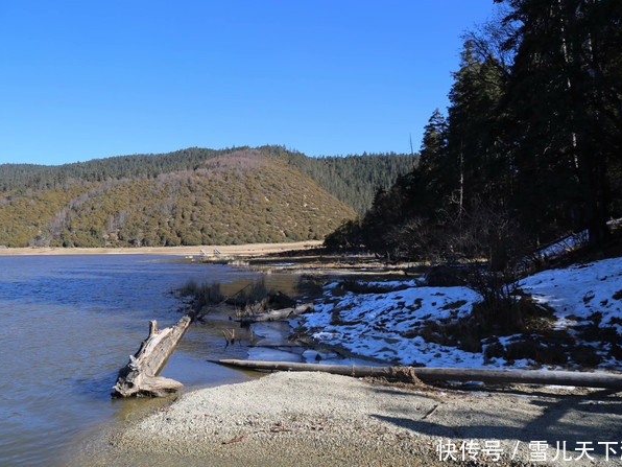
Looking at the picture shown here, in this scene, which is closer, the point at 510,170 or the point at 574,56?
the point at 574,56

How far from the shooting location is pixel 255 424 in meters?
6.13

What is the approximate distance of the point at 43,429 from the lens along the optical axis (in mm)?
6528

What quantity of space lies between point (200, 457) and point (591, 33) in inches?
636

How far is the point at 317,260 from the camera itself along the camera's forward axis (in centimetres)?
4933

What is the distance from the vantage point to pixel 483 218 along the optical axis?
1104cm

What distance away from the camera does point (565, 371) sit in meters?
7.26

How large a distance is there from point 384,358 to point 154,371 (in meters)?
5.09

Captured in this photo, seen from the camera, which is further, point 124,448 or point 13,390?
point 13,390

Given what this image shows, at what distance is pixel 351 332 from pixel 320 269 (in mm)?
25443

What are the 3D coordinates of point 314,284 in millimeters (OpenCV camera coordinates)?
(204, 3007, 25283)

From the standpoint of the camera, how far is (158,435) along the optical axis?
5.98m

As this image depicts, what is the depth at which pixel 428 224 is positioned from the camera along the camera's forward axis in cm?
3430

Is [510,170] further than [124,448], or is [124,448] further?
[510,170]

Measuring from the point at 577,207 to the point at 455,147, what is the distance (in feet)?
33.8

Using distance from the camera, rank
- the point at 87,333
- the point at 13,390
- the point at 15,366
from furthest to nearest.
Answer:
the point at 87,333
the point at 15,366
the point at 13,390

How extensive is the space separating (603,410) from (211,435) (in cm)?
542

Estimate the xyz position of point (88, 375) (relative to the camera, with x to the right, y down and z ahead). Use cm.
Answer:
(-493, 314, 938)

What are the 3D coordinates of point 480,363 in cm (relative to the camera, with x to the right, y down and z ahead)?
(344, 263, 887)

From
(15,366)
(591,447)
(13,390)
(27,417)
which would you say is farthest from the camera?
(15,366)

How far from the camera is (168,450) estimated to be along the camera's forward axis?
547cm

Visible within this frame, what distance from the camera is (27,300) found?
74.9ft

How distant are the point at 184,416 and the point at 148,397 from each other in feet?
5.63
